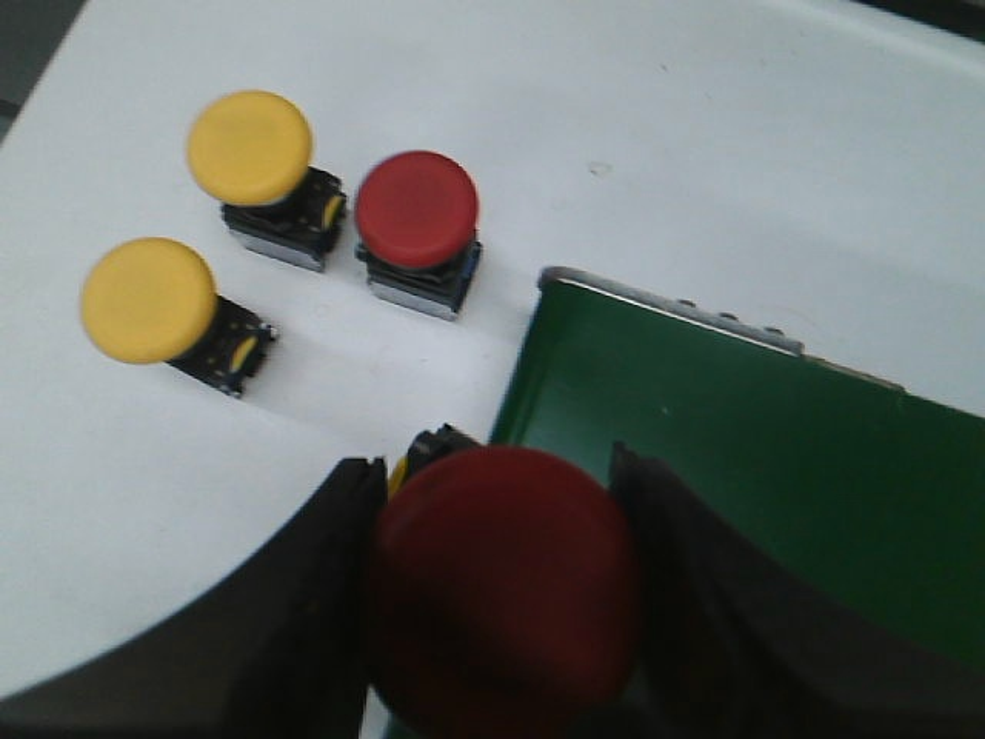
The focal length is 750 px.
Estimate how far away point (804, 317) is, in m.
0.302
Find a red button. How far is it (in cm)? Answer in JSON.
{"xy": [504, 585], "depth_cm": 9.8}
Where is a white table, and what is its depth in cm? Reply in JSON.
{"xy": [647, 139], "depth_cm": 31.9}
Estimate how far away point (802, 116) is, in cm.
32.4
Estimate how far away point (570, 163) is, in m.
0.315
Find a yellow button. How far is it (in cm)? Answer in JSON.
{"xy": [250, 150], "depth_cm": 23.3}
